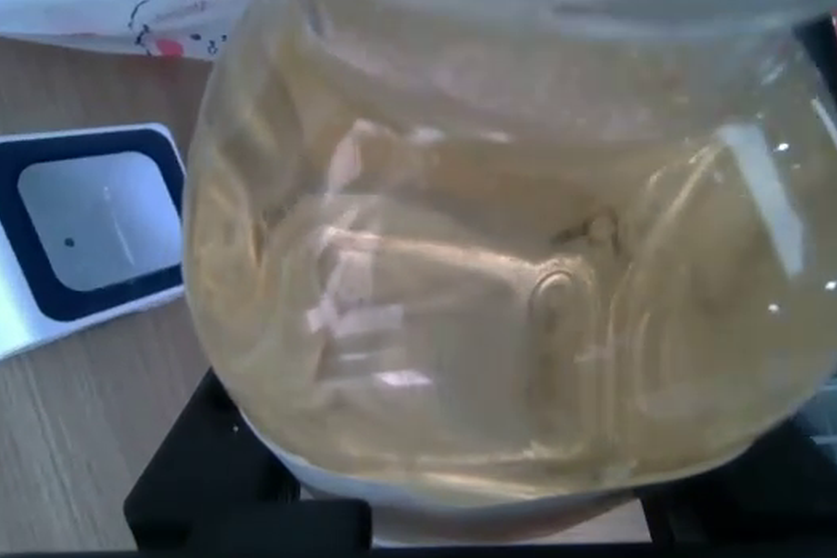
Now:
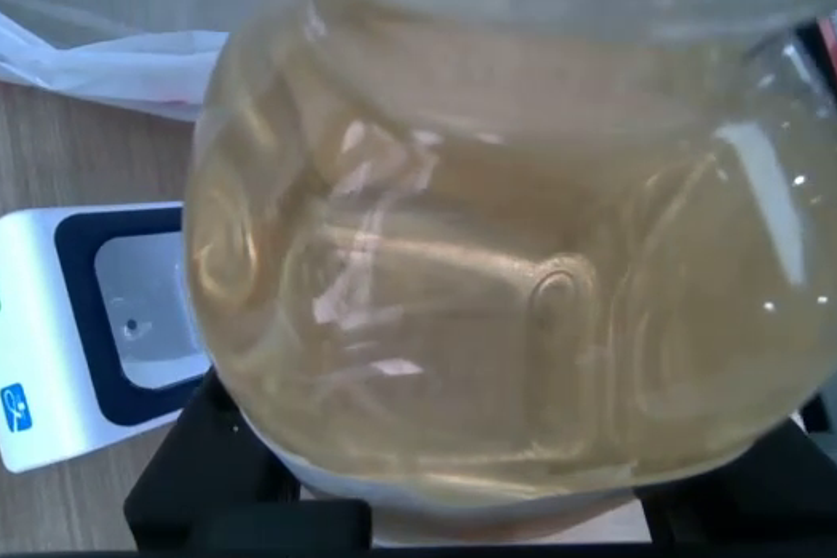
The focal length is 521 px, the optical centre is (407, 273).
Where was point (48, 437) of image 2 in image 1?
[1, 335]
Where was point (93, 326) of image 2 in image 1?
[25, 242]
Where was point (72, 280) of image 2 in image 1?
[0, 203]
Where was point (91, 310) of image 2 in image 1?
[22, 228]
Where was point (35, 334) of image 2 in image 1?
out of view
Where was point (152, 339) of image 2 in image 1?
[81, 251]
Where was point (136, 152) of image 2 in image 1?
[59, 84]
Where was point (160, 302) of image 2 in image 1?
[86, 220]
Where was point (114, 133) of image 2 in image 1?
[34, 66]
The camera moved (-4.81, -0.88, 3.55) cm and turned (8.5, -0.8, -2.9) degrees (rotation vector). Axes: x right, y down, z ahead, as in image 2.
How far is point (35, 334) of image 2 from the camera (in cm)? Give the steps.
In image 1: out of view, so can't triangulate
Depth ≈ 18.8 cm
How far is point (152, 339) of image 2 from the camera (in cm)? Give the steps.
In image 1: (81, 251)
Lens distortion: small
Corrected for the turn = (81, 251) rotated by (-8.5, 0.8, 2.9) degrees = (90, 312)
Disparity in x = 90 − 152 = -62 px
Pixels from centre = 90 − 407 = -317 px
Depth = (focal length × move right − pixels from centre × move ahead) / disparity = (521 × (-4.81) − (-317) × 3.55) / (-62) = (-2506.01 − (-1125.35)) / (-62) = -1380.66 / (-62) = 22.3 cm
